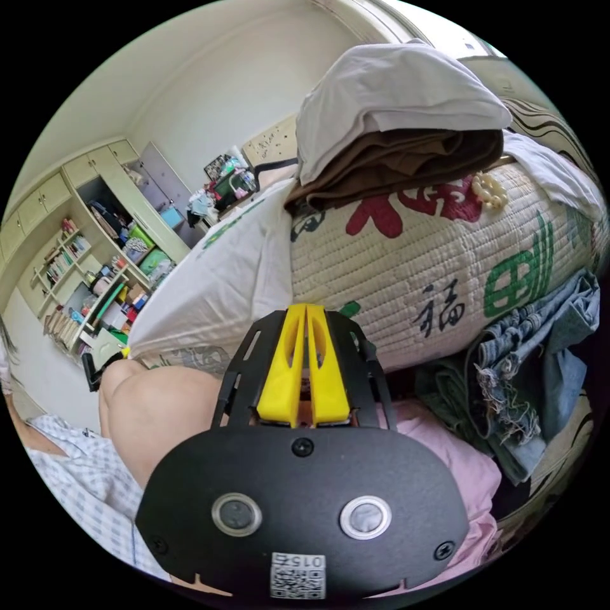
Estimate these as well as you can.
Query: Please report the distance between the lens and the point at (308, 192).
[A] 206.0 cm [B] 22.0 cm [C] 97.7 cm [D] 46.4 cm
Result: B
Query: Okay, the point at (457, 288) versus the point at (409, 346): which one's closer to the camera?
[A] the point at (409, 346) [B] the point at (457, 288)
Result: B
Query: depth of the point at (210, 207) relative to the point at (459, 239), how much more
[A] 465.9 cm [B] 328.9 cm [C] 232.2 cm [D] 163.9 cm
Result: D
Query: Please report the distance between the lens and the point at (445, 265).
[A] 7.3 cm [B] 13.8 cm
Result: B
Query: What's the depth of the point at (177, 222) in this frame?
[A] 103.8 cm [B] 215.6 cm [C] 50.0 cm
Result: B
